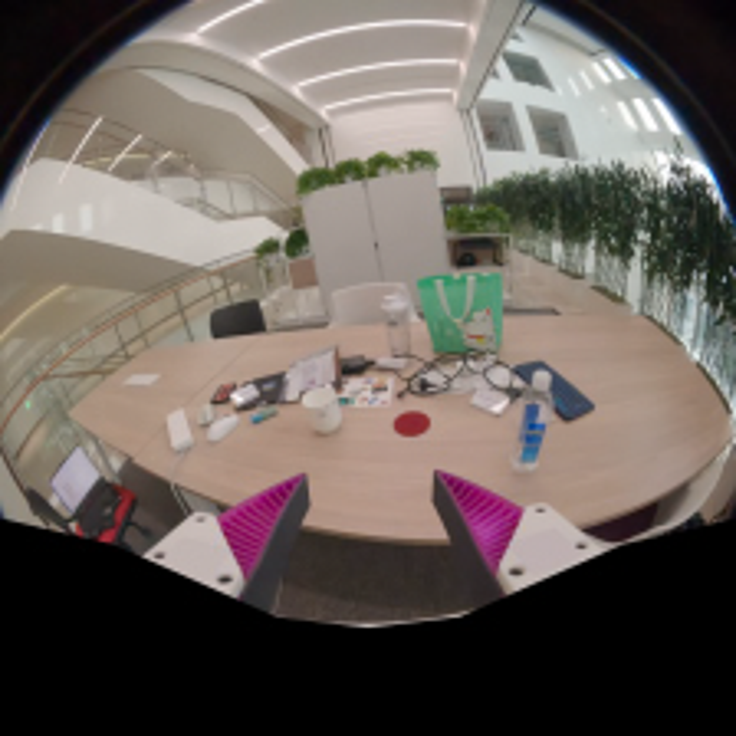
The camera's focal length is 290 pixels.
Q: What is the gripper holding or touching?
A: The gripper is open and isn't holding or touching anything.
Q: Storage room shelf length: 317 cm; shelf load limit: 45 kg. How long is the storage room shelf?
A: The storage room shelf is 317 cm long.
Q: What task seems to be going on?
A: The open gripper is facing a cluttered table, perhaps about to pick something up, but the exact task isn't clear.
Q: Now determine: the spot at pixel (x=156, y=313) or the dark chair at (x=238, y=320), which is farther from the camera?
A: spot at pixel (x=156, y=313)
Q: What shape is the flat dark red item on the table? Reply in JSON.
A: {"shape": "round"}
